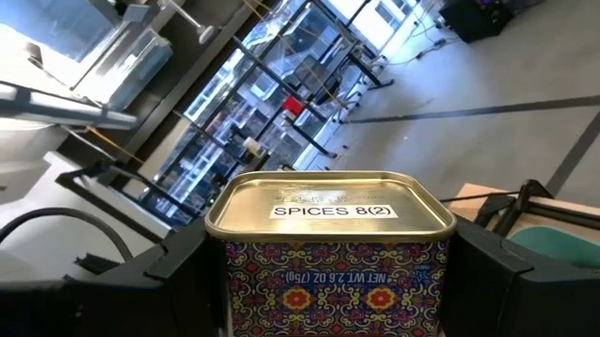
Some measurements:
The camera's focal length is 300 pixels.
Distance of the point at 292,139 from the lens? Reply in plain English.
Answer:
The camera sees the point at 292,139 at a depth of 4.71m.
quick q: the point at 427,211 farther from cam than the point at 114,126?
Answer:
no
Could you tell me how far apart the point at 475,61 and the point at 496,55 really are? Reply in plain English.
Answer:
Straight-line distance, the point at 475,61 to the point at 496,55: 0.23m.
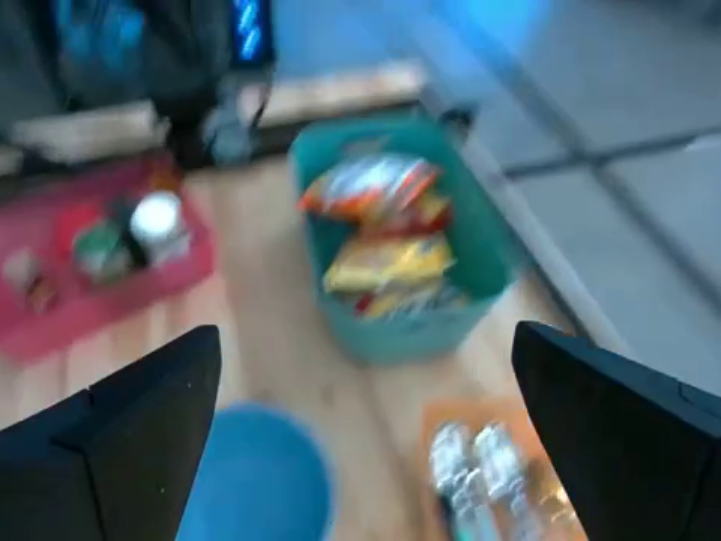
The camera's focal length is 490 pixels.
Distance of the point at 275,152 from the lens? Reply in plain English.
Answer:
The camera sees the point at 275,152 at a depth of 0.71m.
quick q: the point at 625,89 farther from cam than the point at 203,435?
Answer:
yes
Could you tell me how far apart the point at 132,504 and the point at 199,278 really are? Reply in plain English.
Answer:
Straight-line distance, the point at 132,504 to the point at 199,278: 0.53m.
